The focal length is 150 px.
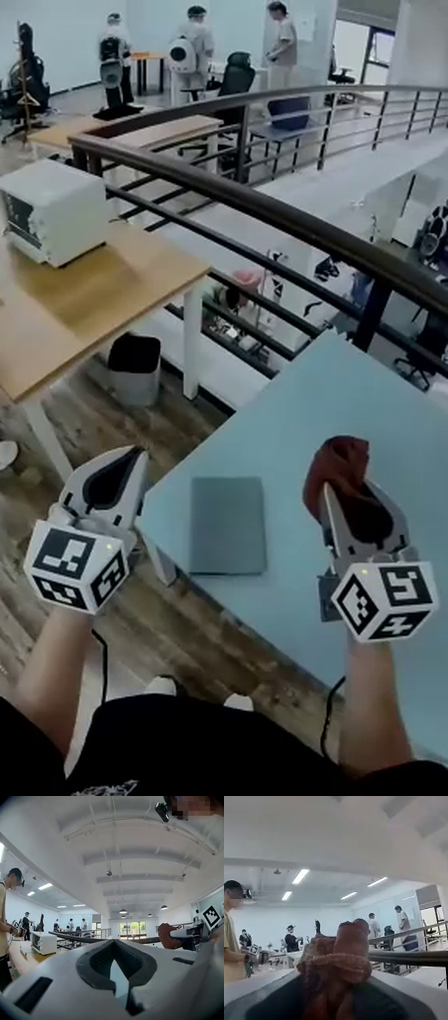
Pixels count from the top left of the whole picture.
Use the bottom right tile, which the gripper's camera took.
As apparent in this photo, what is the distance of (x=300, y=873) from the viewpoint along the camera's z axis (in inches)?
156.36

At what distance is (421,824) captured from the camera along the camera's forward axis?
3.598m

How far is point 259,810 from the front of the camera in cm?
177.5

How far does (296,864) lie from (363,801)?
218.6cm

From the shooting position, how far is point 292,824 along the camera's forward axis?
2.003 m

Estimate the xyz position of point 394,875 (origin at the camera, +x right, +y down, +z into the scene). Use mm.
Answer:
(1271, -678, 3061)

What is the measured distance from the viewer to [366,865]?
103.20 inches

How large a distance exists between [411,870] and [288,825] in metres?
2.968

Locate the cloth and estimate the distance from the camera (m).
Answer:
(328, 1011), 0.081 m

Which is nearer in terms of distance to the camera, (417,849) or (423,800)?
(423,800)

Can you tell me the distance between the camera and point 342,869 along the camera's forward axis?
8.010 ft

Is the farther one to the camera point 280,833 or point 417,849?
point 417,849

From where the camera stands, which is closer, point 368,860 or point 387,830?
point 368,860

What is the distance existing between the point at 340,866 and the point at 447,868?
184.45 inches

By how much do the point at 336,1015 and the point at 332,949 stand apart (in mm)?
43

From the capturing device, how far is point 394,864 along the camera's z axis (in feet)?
10.128

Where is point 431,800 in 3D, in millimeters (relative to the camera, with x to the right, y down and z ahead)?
(2315, -2500, 2719)

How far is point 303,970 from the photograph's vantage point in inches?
3.57
